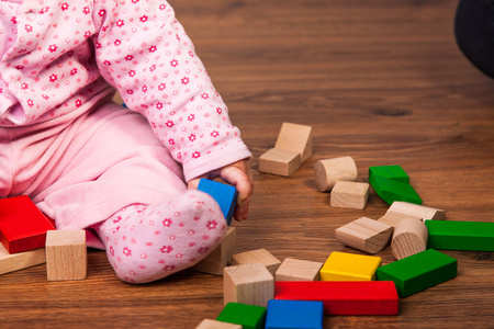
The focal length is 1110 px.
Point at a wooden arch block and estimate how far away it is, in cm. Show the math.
Position in the image: (365, 235)
Opposite edges: (335, 233), (390, 236)
Span in the image = sqrt((390 - 335)**2 + (236 - 233)**2) = 55 px
Real span ~ 5.1 cm
Distance = focal length * real span / span in the image = 1110 * 5.1 / 55 = 102.9 cm
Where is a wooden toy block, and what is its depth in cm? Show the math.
Position in the image: (344, 296)
Opposite edges: (276, 290), (397, 301)
Span in the image = sqrt((397 - 276)**2 + (301 - 290)**2) = 121 px
Real span ~ 10.2 cm
Distance = focal length * real span / span in the image = 1110 * 10.2 / 121 = 93.6 cm
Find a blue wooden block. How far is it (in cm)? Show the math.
Position in the image: (221, 196)
Opposite edges: (204, 179), (234, 212)
Span in the image = sqrt((234 - 204)**2 + (212 - 179)**2) = 45 px
Real span ~ 4.0 cm
Distance = focal length * real span / span in the image = 1110 * 4.0 / 45 = 98.7 cm
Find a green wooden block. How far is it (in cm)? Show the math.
Position in the image: (418, 271)
Opposite edges: (377, 279), (457, 264)
Span in the image = sqrt((457 - 377)**2 + (279 - 264)**2) = 81 px
Real span ~ 7.1 cm
Distance = focal length * real span / span in the image = 1110 * 7.1 / 81 = 97.3 cm
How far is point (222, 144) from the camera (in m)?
1.03
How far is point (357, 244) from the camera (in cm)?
102.8
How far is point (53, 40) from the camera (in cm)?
104.4
